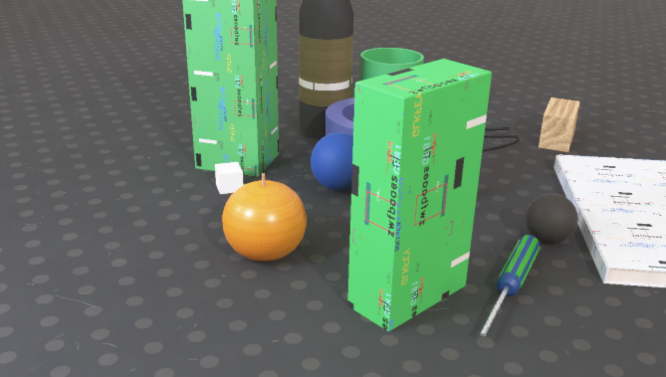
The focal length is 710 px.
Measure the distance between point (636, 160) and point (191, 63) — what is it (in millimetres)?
463

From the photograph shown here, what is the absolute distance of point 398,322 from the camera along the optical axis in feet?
1.62

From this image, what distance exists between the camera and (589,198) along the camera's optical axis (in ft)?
2.14

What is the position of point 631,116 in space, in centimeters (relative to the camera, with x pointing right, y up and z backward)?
(38.0, 9.1, -90.1)

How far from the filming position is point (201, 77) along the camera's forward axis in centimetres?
68.5

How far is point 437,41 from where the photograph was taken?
4.047 ft

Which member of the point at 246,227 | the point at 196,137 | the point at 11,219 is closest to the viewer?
the point at 246,227

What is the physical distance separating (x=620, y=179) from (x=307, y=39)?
0.35 m

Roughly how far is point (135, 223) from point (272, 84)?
20.0cm

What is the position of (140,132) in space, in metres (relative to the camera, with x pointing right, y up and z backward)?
(-0.221, 0.064, -0.819)

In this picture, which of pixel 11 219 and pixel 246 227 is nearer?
pixel 246 227

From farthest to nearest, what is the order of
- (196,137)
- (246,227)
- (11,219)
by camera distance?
(196,137) > (11,219) > (246,227)

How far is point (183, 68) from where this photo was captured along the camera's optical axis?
105.7cm

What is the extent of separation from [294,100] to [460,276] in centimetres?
46.3

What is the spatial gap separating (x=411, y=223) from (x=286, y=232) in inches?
4.64

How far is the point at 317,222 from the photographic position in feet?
2.07

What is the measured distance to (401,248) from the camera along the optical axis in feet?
1.53

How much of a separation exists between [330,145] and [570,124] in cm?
28.9

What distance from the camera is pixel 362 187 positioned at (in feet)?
1.53

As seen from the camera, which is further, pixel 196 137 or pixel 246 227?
pixel 196 137

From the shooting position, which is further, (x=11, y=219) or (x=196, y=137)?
(x=196, y=137)

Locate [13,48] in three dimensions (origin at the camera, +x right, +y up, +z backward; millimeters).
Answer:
(-509, 223, -1137)

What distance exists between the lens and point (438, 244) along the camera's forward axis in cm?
49.5
